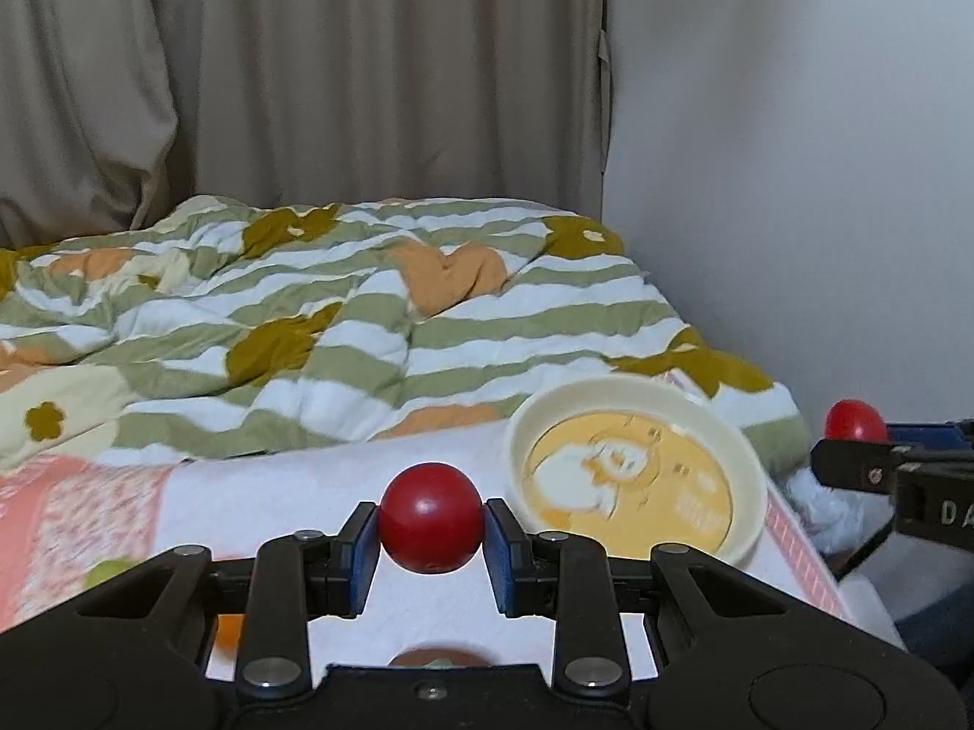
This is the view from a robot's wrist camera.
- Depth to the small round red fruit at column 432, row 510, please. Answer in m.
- Roughly 0.138 m.
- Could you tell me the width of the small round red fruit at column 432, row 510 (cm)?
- Roughly 2.8 cm.
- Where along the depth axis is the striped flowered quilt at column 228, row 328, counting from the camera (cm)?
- Roughly 84.1 cm.
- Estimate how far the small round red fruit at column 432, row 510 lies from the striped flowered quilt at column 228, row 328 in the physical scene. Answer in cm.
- Roughly 78.8 cm.
